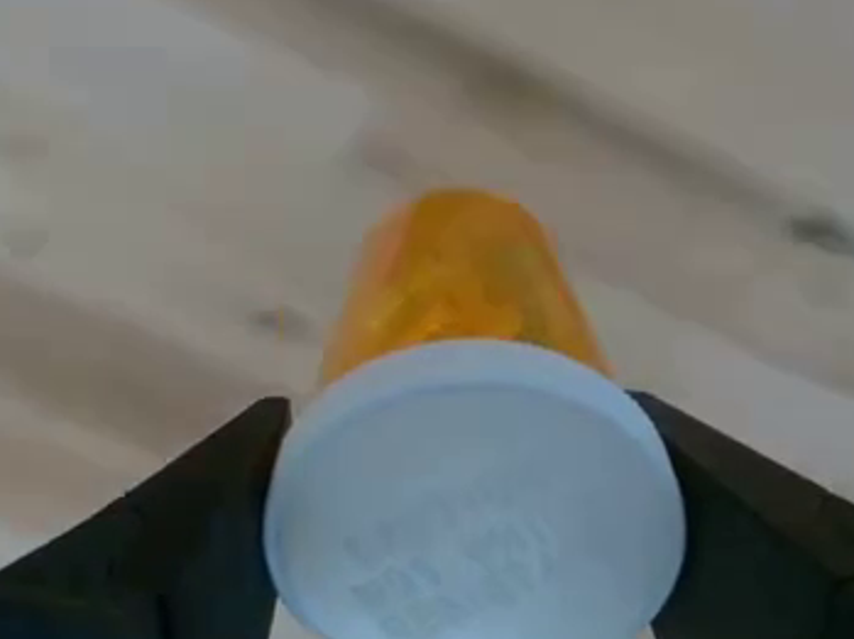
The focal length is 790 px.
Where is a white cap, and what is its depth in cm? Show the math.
Location: (473, 512)
Edge pixels: (267, 515), (681, 515)
Apparent span = 681 - 267 = 414 px
Physical span ≈ 4.3 cm
Depth = focal length · physical span / apparent span = 790 · 4.3 / 414 = 8.2 cm
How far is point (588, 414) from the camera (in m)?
0.08
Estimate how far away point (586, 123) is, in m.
0.23
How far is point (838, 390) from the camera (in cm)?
25.4
